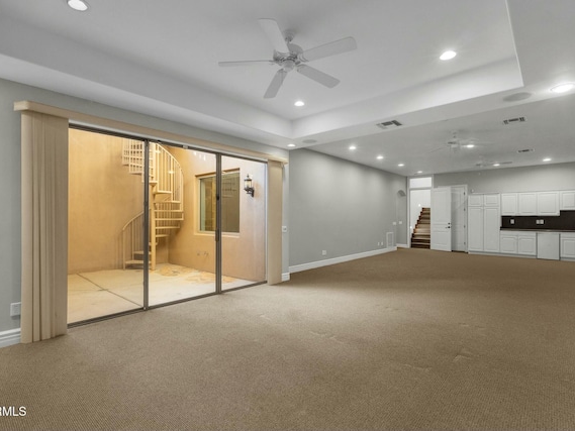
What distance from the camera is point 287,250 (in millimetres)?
6273

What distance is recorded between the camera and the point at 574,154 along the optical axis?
816cm

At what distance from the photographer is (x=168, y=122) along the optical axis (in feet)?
14.2

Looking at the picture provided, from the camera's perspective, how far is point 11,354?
111 inches

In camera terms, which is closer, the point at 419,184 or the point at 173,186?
the point at 173,186

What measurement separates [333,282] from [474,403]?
3.83m

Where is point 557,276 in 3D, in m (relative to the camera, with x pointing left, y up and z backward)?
(-5.66, -1.28, -6.79)

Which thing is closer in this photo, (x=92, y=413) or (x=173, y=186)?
(x=92, y=413)

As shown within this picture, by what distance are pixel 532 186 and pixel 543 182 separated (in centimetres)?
28

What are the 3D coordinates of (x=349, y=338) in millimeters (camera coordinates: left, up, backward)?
(-638, -1288, -3294)

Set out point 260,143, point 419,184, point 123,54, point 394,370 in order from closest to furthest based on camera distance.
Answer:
point 394,370
point 123,54
point 260,143
point 419,184

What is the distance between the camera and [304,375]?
2.53 meters

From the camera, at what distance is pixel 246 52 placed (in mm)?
3280

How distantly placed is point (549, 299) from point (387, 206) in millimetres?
6300

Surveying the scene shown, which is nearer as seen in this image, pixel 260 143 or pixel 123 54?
pixel 123 54

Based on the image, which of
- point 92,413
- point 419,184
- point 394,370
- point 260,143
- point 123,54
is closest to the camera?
point 92,413

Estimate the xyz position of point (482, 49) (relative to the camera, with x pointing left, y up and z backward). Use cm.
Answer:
(-198, 169, -327)

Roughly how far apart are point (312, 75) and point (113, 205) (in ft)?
11.0

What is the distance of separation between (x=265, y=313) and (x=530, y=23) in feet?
12.6

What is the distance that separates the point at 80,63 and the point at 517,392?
15.5ft

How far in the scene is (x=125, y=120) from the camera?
388 cm

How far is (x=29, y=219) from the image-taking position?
3111 mm

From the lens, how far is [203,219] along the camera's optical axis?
254 inches
